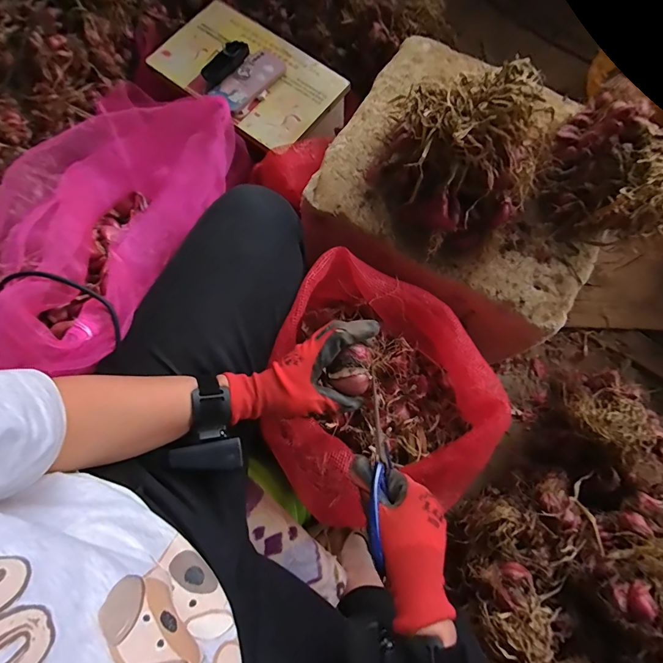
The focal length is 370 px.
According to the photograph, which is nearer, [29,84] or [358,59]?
[29,84]

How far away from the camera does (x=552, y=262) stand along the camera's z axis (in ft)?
1.825

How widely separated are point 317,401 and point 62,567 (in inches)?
9.35

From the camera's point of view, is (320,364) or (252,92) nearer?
(320,364)

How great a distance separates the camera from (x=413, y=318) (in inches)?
20.78

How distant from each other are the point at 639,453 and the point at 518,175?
522mm

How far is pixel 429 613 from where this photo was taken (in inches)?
11.77

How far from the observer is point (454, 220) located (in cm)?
50.5

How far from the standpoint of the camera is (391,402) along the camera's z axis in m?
0.528

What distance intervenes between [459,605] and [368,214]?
27.60 inches

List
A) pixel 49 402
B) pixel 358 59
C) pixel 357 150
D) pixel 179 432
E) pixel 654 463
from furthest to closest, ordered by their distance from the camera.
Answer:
pixel 358 59, pixel 654 463, pixel 357 150, pixel 179 432, pixel 49 402

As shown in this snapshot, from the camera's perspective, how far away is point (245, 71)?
0.774 m

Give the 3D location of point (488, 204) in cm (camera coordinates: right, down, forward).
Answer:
(21.1, -17.0, 49.9)

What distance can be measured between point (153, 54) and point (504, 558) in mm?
1223

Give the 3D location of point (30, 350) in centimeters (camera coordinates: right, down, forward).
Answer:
(-25.8, 1.6, 31.9)

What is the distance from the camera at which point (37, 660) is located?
16.1cm

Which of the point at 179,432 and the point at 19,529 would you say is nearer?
the point at 19,529

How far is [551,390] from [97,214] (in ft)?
2.915

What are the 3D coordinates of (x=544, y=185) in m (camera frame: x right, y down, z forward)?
(0.321, -0.220, 0.560)

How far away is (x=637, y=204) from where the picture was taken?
44.4 centimetres

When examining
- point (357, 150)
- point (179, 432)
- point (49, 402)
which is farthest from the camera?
point (357, 150)

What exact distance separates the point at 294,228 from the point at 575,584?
28.57 inches

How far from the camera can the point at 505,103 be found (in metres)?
0.421
